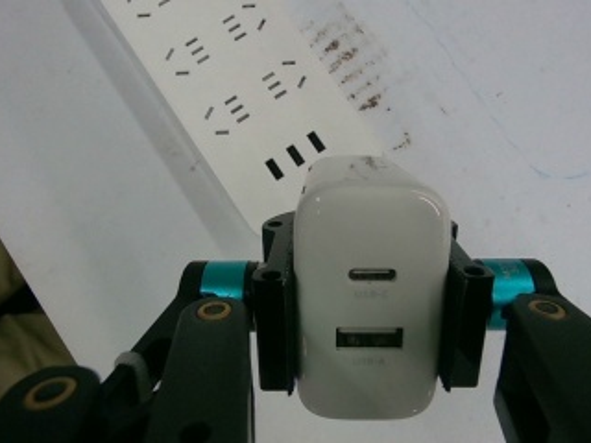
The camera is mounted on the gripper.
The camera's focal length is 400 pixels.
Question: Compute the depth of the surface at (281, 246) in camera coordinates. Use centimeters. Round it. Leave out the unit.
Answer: 9

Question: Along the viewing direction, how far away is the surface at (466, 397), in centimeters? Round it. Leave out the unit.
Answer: 24

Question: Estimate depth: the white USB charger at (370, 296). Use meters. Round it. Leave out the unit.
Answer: 0.08

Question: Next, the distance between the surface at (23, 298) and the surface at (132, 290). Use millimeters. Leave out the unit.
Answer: 269

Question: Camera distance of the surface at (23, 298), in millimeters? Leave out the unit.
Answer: 435

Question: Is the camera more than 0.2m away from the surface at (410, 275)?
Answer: No.

